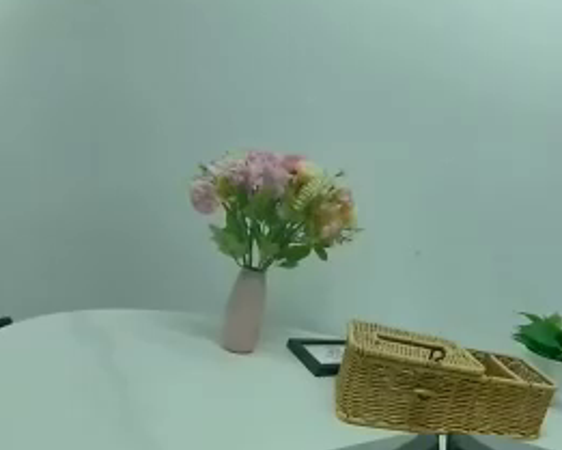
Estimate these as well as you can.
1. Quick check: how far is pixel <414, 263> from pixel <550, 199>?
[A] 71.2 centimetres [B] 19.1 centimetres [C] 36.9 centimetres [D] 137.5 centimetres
[C] 36.9 centimetres
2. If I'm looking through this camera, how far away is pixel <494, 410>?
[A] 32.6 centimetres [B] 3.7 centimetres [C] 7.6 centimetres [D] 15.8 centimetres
[A] 32.6 centimetres
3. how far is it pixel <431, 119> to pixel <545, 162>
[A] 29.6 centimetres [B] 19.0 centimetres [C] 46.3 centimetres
[A] 29.6 centimetres
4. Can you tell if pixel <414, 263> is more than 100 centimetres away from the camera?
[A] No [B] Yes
[A] No
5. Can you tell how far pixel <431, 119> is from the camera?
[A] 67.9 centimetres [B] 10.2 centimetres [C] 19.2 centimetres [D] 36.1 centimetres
[A] 67.9 centimetres
